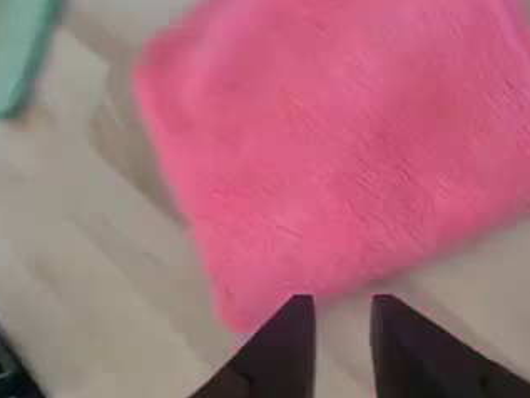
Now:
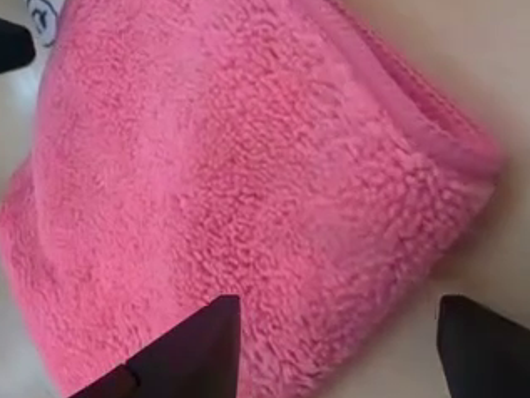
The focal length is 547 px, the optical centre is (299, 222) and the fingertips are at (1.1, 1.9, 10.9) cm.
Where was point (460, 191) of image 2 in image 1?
out of view
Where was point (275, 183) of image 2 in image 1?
[454, 129]
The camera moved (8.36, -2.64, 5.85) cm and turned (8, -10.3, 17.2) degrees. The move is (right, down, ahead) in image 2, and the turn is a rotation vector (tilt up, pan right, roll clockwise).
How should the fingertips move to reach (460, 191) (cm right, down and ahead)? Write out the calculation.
Match in image 1: out of view, so can't triangulate
Depth by eye ≈ 10.6 cm
Right of the camera = (x − centre x) × depth ÷ focal length = (460 − 299) × 10.6 ÷ 547 = 3.1 cm
Down from the camera = (y − centre y) × depth ÷ focal length = (191 − 222) × 10.6 ÷ 547 = -0.6 cm
Offset = (right, down, depth) − fingertips = (3.1, -0.6, 10.6) − (1.1, 1.9, 10.9) = (2.0, -2.5, -0.3) cm
Between the fingers? no
